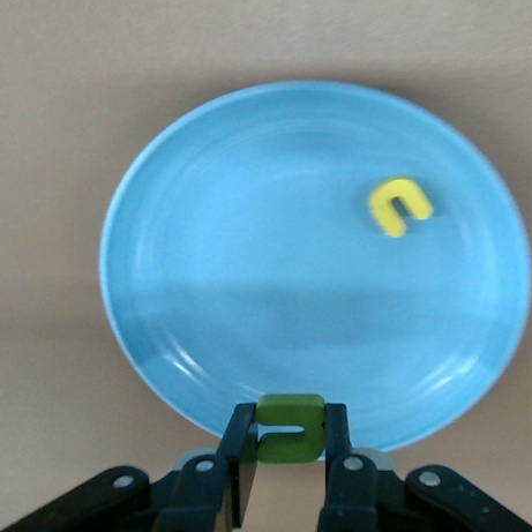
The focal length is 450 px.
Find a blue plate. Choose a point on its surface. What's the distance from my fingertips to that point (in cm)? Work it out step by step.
Where the fingertips would meet: pixel (289, 429), depth ≈ 16.4 cm
Blue plate: pixel (253, 278), depth ≈ 22.6 cm
Ahead = object depth - fingertip depth = 22.6 - 16.4 = 6.2 cm
Right of the fingertips ≈ -2.2 cm
Down from the fingertips ≈ -5.3 cm
Total distance = sqrt(ahead^2 + right^2 + down^2) = sqrt(6.2^2 + (-2.2)^2 + (-5.3)^2) = 8.4 cm
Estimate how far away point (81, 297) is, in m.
0.239
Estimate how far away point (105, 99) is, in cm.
19.7
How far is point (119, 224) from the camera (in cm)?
19.7
